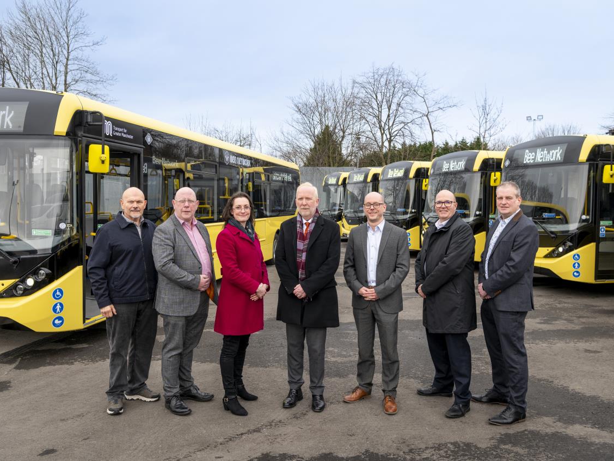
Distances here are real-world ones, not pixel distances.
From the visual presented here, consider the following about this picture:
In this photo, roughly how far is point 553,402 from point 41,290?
5.00m

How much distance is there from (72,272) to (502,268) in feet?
14.3

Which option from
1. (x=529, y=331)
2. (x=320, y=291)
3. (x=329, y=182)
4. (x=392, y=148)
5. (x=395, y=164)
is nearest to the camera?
(x=320, y=291)

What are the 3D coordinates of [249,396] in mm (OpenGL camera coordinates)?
(-494, -1418, -4719)

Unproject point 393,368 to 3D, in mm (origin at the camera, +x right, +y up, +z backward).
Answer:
(713, -1136, -4574)

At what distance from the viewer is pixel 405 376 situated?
5.45 meters

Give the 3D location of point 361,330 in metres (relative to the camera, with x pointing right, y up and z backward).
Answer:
(0.46, -0.85, -4.69)

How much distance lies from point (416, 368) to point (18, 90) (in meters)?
5.25

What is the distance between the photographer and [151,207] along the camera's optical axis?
8.05 metres

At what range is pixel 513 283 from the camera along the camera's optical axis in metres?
4.28

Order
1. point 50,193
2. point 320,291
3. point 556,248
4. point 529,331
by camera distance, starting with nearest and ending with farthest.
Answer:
point 320,291, point 50,193, point 529,331, point 556,248

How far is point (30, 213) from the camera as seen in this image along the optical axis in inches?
227

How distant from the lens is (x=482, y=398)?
471cm

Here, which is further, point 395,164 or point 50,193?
point 395,164

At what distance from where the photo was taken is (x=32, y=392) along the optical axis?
4.97m

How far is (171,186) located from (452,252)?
5343 millimetres

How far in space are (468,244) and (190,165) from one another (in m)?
6.05

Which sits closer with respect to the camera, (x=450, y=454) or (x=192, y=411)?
(x=450, y=454)

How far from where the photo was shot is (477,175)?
46.0 feet

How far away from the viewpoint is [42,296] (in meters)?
5.67

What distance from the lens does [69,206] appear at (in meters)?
5.95

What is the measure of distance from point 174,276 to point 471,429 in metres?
2.55
